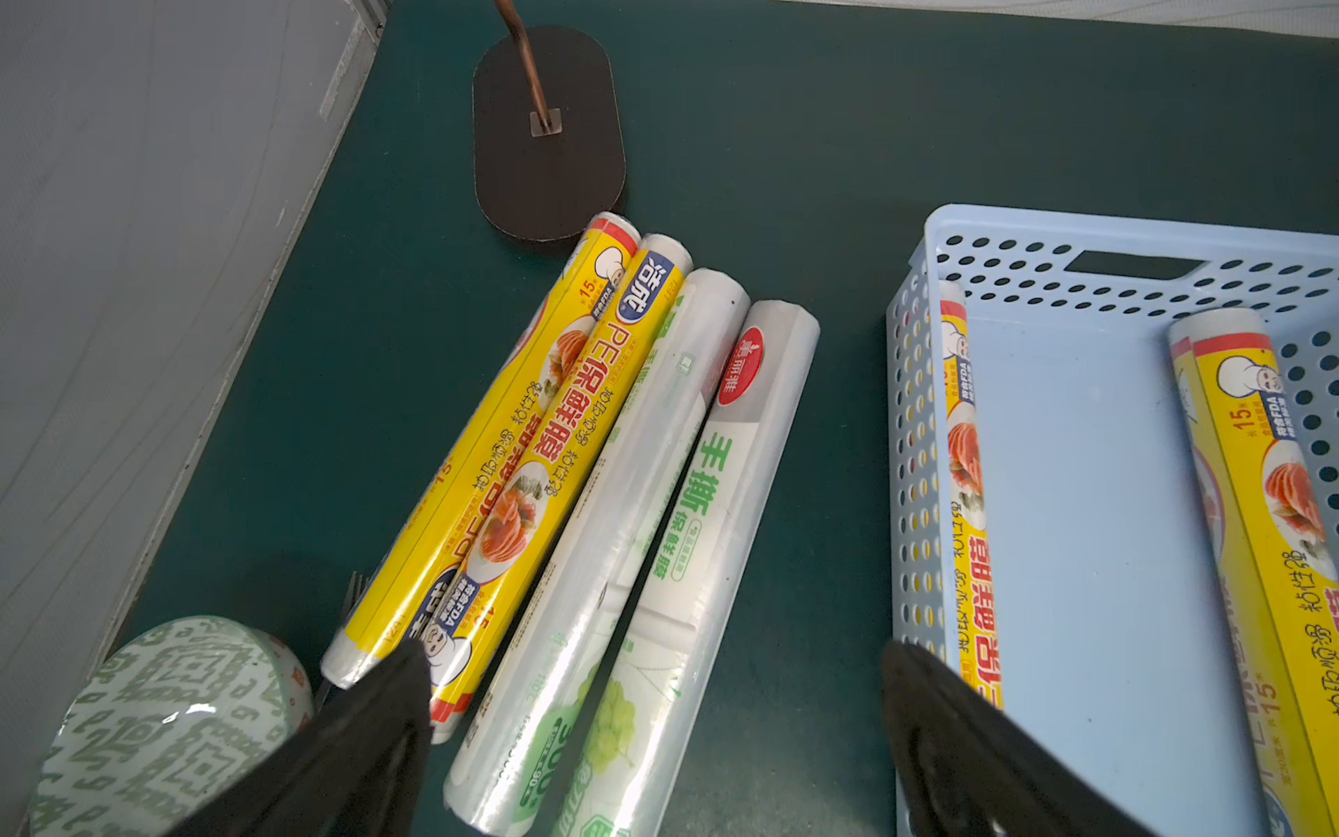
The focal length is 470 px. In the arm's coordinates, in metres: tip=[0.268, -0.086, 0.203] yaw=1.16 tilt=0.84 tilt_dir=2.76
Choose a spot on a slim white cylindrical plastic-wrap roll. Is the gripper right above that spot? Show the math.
Slim white cylindrical plastic-wrap roll: pixel (667, 655)
Spot straight below the gripper: (674, 627)
Offset right in the image ≈ -0.003 m
Offset up in the image ≈ -0.012 m
Image right, in the arm's axes = (cos(yaw), sin(yaw)) = (cos(1.16), sin(1.16)) = (0.399, 0.917)
Image up, in the arm's axes = (-sin(yaw), cos(yaw)) = (-0.917, 0.399)
Move = offset right * image right + offset up * image up = -0.003 * (0.399, 0.917) + (-0.012) * (-0.917, 0.399) = (0.010, -0.008) m
Target = tip + move = (0.268, -0.086) + (0.010, -0.008) = (0.278, -0.094) m
Distance to move = sqrt(0.010^2 + (-0.008)^2) = 0.013 m
Lined up (within 0.02 m)? 0.013 < 0.02, so yes
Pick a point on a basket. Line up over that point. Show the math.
Basket: pixel (1123, 690)
Spot straight below the gripper: (674, 627)
Offset right in the image ≈ 0.244 m
Offset up in the image ≈ -0.033 m
Image right, in the arm's axes = (cos(yaw), sin(yaw)) = (cos(1.16), sin(1.16)) = (0.399, 0.917)
Image up, in the arm's axes = (-sin(yaw), cos(yaw)) = (-0.917, 0.399)
Move = offset right * image right + offset up * image up = 0.244 * (0.399, 0.917) + (-0.033) * (-0.917, 0.399) = (0.128, 0.211) m
Target = tip + move = (0.268, -0.086) + (0.128, 0.211) = (0.396, 0.125) m
Distance to move = sqrt(0.128^2 + 0.211^2) = 0.247 m
Lined up before moving (within 0.02 m)? 0.247 >= 0.02, so no
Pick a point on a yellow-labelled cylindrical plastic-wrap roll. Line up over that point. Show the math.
Yellow-labelled cylindrical plastic-wrap roll: pixel (434, 542)
Spot straight below the gripper: (674, 627)
Offset right in the image ≈ -0.134 m
Offset up in the image ≈ 0.041 m
Image right, in the arm's axes = (cos(yaw), sin(yaw)) = (cos(1.16), sin(1.16)) = (0.399, 0.917)
Image up, in the arm's axes = (-sin(yaw), cos(yaw)) = (-0.917, 0.399)
Move = offset right * image right + offset up * image up = -0.134 * (0.399, 0.917) + 0.041 * (-0.917, 0.399) = (-0.091, -0.107) m
Target = tip + move = (0.268, -0.086) + (-0.091, -0.107) = (0.177, -0.193) m
Distance to move = sqrt((-0.091)^2 + (-0.107)^2) = 0.140 m
Lined up before moving (within 0.02 m)? 0.140 >= 0.02, so no
